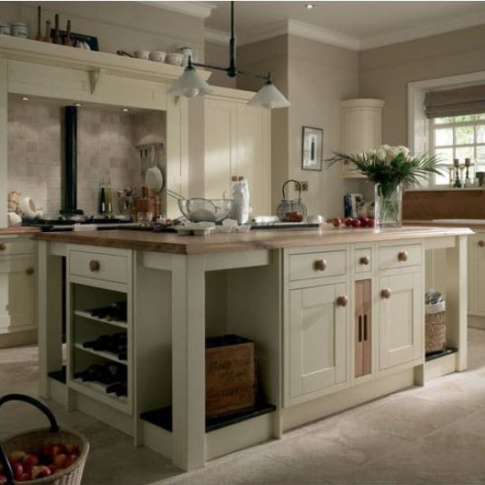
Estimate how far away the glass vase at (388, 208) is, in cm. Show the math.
Edge pixels: (399, 185), (399, 225)
Physical span ≈ 24.5 cm
Apparent span = 225 − 185 = 40 px
Focal length ≈ 630 px
Distance from the camera = focal length × physical span / apparent span = 630 × 24.5 / 40 = 385.9 cm
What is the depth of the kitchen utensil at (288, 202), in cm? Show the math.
Edge pixels: (291, 179), (291, 222)
Physical span ≈ 25.4 cm
Apparent span = 222 − 179 = 43 px
Distance from the camera = focal length × physical span / apparent span = 630 × 25.4 / 43 = 372.1 cm
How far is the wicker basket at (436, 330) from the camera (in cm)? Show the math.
Edge pixels: (434, 303), (435, 352)
Physical span ≈ 29.3 cm
Apparent span = √((435 − 434)² + (352 − 303)²) = 49 px
Distance from the camera = focal length × physical span / apparent span = 630 × 29.3 / 49 = 376.7 cm
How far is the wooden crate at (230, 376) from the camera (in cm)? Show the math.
Edge pixels: (230, 334), (229, 414)
Physical span ≈ 33.2 cm
Apparent span = √((230 − 229)² + (414 − 334)²) = 80 px
Distance from the camera = focal length × physical span / apparent span = 630 × 33.2 / 80 = 261.4 cm
